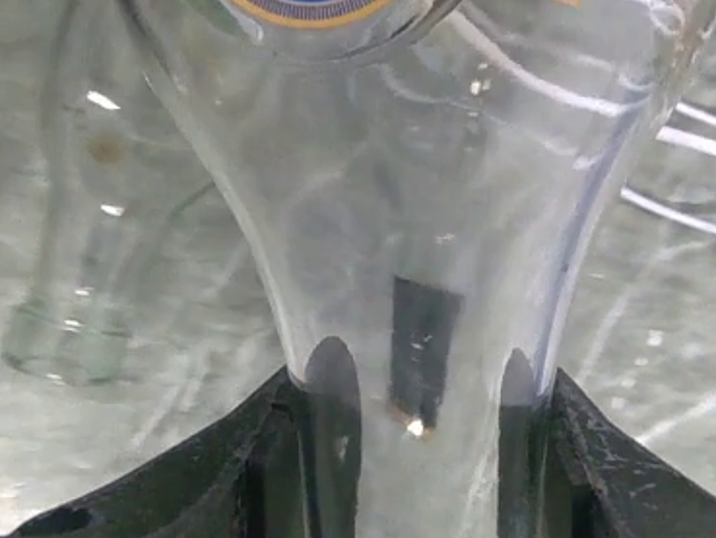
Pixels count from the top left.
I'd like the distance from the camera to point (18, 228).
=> 0.271 meters
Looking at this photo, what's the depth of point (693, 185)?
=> 0.329 meters
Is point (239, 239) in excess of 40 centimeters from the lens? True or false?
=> False
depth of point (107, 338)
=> 0.281 meters
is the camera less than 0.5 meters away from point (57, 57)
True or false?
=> True
